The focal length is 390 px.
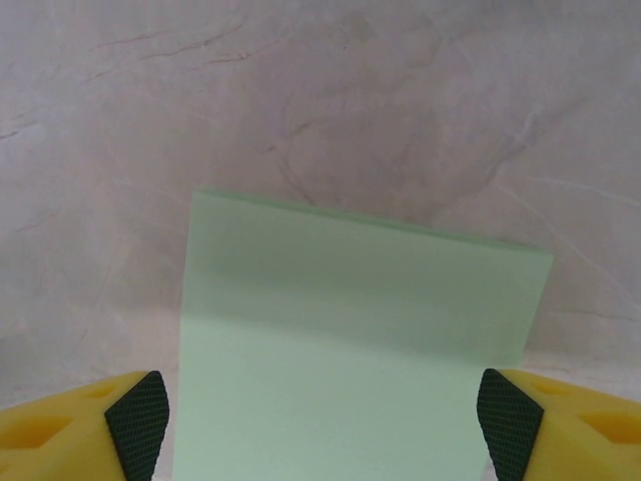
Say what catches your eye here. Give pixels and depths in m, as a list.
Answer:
- sheet [351,351]: 0.113 m

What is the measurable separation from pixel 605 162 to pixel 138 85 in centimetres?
11.9

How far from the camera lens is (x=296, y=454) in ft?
0.41

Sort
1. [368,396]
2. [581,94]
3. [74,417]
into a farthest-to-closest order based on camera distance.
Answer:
[368,396], [581,94], [74,417]

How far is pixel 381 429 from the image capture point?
11.7cm

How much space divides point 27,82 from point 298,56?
0.08 m

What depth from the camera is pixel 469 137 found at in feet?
0.31

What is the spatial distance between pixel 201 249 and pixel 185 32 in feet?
0.19

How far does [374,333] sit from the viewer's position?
111mm

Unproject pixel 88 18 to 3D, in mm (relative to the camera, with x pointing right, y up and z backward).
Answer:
(-60, 59, -102)

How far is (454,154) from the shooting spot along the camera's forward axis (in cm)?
9.7

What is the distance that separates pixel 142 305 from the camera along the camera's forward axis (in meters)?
0.12

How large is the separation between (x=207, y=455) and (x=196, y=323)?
0.155ft

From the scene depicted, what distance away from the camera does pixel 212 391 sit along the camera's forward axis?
123 mm

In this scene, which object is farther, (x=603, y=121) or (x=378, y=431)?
(x=378, y=431)

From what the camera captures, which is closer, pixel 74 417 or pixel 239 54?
pixel 74 417

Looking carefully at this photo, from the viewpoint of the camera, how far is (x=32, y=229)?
119 millimetres

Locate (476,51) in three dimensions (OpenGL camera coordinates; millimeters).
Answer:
(37, 44, -91)
